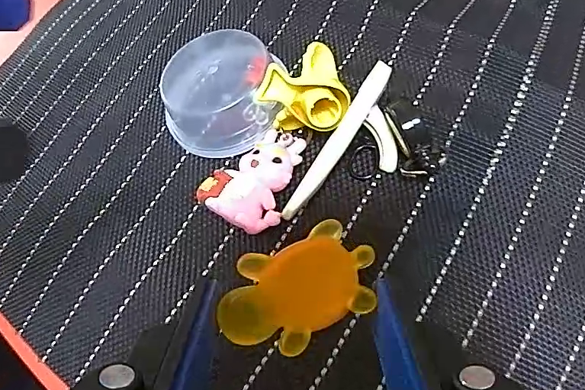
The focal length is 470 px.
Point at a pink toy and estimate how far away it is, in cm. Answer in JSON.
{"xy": [239, 197], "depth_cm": 17.8}
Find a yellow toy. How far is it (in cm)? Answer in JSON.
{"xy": [307, 286], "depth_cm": 11.8}
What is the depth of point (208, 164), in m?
0.203
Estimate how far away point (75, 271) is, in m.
0.189
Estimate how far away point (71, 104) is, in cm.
24.0
